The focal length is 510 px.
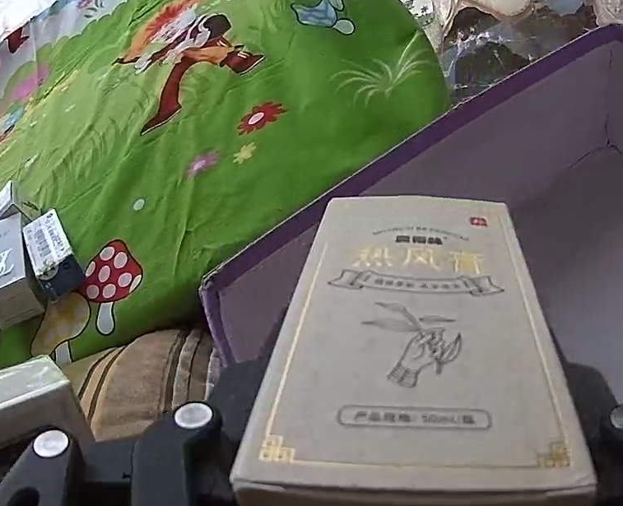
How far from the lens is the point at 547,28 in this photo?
3.265ft

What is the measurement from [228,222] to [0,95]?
629 millimetres

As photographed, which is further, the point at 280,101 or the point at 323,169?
the point at 280,101

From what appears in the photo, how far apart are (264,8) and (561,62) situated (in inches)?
10.93

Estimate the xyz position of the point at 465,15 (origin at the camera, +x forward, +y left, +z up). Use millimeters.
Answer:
(1021, -337, 539)

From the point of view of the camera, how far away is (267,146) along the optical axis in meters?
0.326

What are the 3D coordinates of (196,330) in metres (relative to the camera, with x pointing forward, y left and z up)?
(0.296, 0.070, -0.047)

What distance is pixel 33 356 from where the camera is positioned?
1.063ft

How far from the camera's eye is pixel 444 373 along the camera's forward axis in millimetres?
82

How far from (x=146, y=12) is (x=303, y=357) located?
62.6cm

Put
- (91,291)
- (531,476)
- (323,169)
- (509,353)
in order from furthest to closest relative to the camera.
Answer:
(91,291) → (323,169) → (509,353) → (531,476)

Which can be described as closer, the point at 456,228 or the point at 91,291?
the point at 456,228

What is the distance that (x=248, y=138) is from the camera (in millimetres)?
340

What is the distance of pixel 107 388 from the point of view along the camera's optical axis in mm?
229

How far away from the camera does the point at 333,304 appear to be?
100 millimetres

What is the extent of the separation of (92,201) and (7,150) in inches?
11.01

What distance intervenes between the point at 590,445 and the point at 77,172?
0.448 metres

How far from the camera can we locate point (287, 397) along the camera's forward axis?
7.9 centimetres

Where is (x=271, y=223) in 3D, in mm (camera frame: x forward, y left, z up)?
(288, 23, 17)

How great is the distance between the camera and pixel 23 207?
384 millimetres

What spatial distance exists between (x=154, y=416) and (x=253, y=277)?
102 millimetres

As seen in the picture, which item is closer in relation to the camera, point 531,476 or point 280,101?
point 531,476

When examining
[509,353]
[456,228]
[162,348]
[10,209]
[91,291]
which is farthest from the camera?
[10,209]
